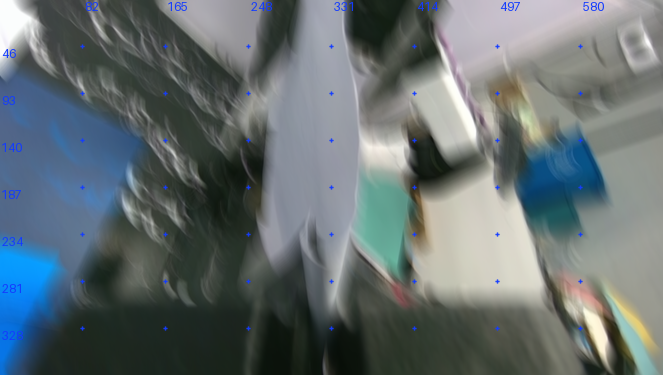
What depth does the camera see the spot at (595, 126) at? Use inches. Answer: The spot at (595, 126) lies at roughly 96.6 inches from the camera.
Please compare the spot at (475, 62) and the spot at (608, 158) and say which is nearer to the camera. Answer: Weighing the spot at (475, 62) against the spot at (608, 158) for camera distance, the nearer is the spot at (475, 62).
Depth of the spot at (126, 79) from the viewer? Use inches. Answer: Looking through the camera, the spot at (126, 79) is about 20.1 inches away.
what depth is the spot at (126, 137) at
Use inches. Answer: By my estimate, the spot at (126, 137) is 18.9 inches from the camera.
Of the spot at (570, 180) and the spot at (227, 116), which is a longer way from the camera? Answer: Seen from the camera, of the spot at (570, 180) and the spot at (227, 116) the further one is the spot at (570, 180).
